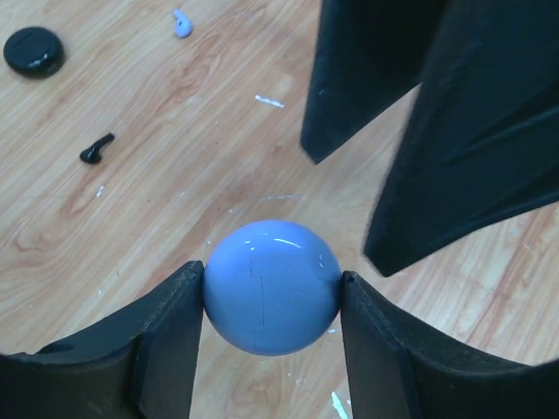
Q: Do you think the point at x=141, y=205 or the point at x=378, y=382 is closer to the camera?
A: point at x=378, y=382
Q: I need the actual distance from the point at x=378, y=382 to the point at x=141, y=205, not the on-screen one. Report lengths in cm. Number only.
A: 25.8
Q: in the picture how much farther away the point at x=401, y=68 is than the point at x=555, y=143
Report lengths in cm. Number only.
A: 6.8
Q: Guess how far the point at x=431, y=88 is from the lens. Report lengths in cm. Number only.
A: 8.6
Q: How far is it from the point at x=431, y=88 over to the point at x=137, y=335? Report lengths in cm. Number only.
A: 8.0
